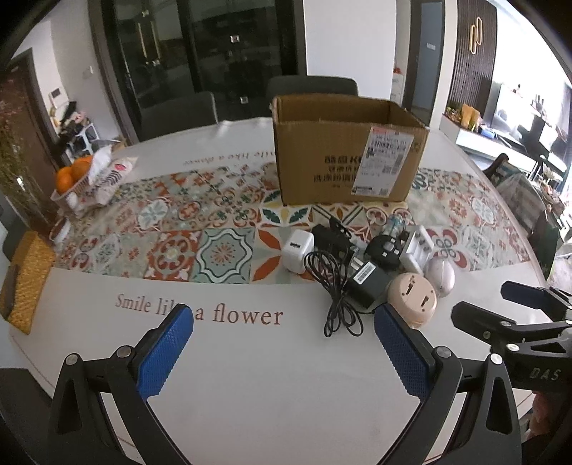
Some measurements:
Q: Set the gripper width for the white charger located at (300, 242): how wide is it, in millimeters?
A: Roughly 31 mm
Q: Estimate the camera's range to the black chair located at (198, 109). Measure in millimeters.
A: Roughly 669 mm
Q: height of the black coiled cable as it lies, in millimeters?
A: Roughly 33 mm
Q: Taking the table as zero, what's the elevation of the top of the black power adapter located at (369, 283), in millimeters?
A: Roughly 34 mm
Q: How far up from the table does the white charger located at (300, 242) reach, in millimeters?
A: Roughly 46 mm
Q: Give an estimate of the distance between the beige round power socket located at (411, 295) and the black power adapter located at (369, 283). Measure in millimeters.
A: Roughly 56 mm
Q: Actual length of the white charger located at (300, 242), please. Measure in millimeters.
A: Roughly 55 mm
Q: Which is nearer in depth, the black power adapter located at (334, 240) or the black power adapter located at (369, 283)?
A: The black power adapter located at (369, 283)
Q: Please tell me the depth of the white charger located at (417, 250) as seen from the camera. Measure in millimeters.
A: Roughly 281 mm
